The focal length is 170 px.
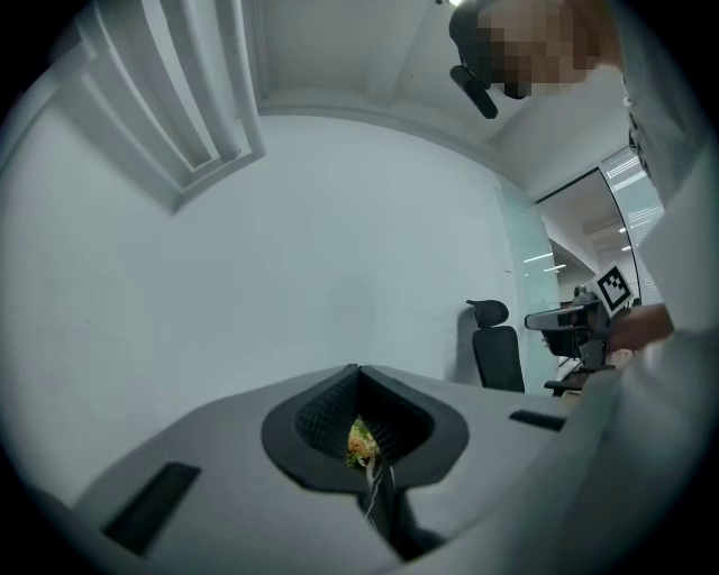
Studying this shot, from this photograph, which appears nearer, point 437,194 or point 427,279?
point 427,279

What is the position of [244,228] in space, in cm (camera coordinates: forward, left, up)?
(73.2, 57.5, 28.9)

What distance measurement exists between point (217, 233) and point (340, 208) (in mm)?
662

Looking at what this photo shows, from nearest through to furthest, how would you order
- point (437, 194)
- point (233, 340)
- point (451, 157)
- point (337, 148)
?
point (233, 340) → point (337, 148) → point (437, 194) → point (451, 157)

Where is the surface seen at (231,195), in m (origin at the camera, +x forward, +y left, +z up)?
(0.738, 0.698, 0.497)

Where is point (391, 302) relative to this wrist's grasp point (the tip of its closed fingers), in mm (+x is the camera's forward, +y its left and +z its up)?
(718, -152, -29)

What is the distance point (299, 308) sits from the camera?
0.736 m

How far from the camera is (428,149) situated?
1.092m

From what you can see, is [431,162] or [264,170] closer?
[264,170]

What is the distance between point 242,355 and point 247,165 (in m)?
1.055

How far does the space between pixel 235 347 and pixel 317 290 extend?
467 mm

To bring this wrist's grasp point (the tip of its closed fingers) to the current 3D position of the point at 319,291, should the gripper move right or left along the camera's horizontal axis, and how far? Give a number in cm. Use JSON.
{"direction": "left", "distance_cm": 19.0}

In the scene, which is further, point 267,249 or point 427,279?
point 427,279

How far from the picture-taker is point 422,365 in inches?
31.86

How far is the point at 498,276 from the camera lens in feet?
3.359

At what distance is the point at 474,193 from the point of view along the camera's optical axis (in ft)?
3.655

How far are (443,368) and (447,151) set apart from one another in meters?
1.702

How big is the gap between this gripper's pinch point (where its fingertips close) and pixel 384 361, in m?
0.740

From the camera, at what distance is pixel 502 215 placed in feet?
3.815

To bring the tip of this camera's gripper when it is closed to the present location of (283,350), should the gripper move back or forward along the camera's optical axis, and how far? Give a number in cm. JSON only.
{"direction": "forward", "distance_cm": 58.1}

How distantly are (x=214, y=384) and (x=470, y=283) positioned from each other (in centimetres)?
150.6

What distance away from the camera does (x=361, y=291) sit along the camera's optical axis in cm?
80.5

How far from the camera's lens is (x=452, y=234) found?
0.981 metres

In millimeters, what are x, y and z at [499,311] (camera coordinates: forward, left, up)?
(829, -827, -152)

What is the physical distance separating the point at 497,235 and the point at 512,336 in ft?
2.560

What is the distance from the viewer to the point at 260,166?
0.795 m

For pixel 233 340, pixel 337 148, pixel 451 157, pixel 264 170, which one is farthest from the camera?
pixel 451 157
